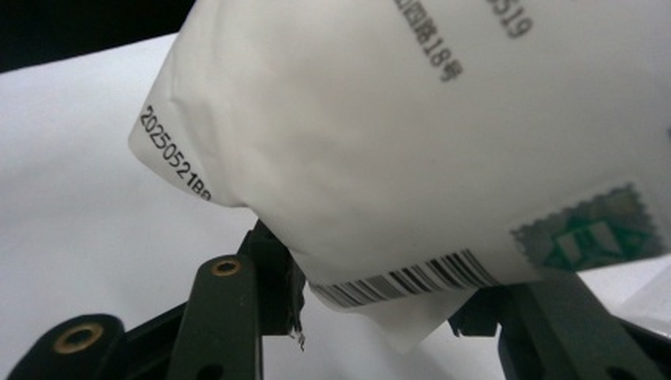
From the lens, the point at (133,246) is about 0.159 meters away.
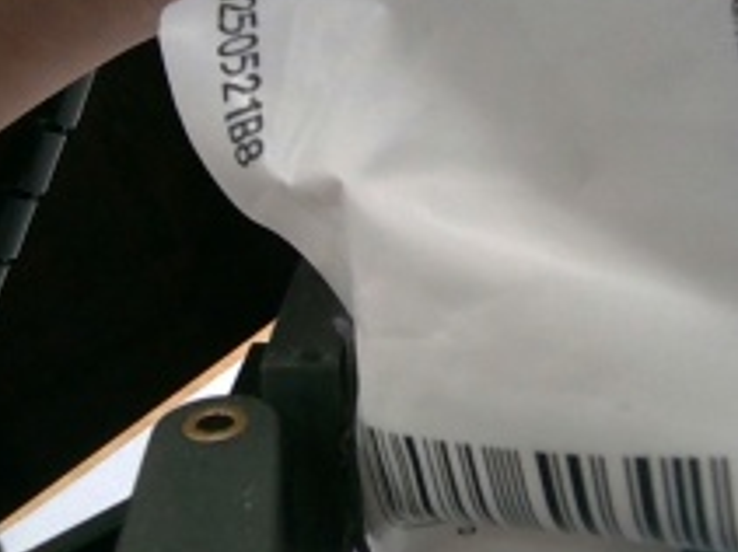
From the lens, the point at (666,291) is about 0.062 meters away.
